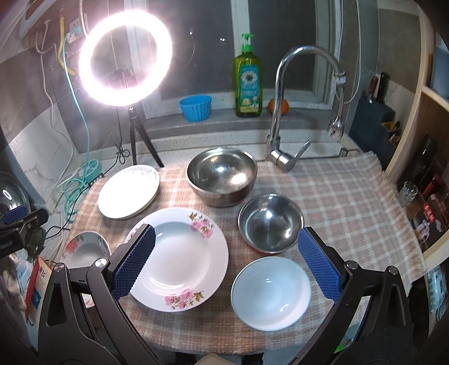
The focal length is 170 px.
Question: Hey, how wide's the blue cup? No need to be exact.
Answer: About 101 mm.

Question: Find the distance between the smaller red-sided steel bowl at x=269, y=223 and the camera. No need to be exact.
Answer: Roughly 304 mm.

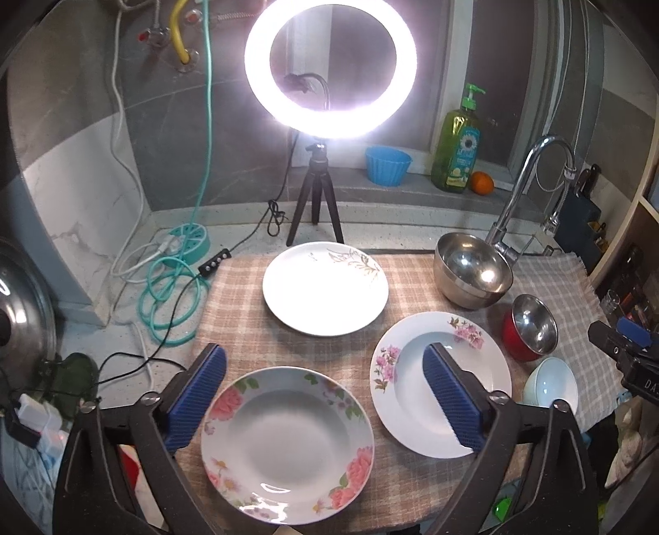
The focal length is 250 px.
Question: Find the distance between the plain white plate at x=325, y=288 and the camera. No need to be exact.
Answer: Roughly 395 mm.

